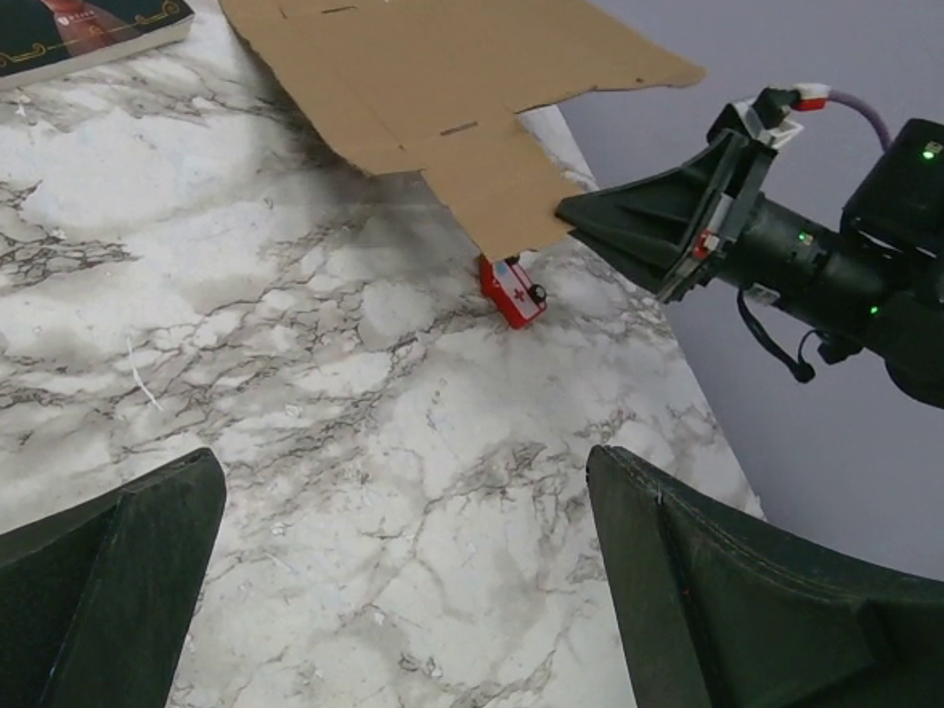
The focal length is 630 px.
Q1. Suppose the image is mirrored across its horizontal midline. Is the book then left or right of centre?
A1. left

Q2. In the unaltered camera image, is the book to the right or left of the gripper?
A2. left

